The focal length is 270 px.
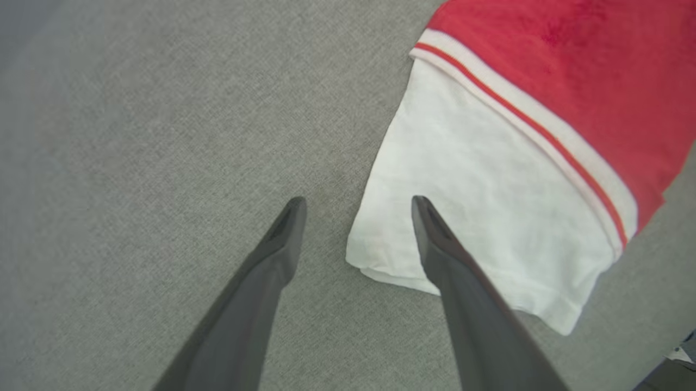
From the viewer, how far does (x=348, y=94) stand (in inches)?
5.87

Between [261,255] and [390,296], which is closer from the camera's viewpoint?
[261,255]

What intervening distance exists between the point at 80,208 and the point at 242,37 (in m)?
0.145

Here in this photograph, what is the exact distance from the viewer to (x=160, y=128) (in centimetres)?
15.5

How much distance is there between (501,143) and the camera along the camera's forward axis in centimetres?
13.9

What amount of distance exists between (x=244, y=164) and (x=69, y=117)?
0.123 meters

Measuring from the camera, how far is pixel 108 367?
155 mm

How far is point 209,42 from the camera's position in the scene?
155 millimetres

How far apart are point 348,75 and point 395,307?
5.31 inches

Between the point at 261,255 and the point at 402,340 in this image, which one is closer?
the point at 261,255

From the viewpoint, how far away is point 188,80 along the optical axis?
0.508 feet

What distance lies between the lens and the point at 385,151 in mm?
146

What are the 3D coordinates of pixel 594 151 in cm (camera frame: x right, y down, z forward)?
(12.6, -1.8, 13.0)

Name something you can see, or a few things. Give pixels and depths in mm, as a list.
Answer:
- white sleeve (478, 216): 142 mm

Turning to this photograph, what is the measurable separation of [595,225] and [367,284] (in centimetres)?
12.3

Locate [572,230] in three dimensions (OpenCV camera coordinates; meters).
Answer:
(0.117, 0.023, 0.135)

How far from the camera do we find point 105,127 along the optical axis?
6.20 inches
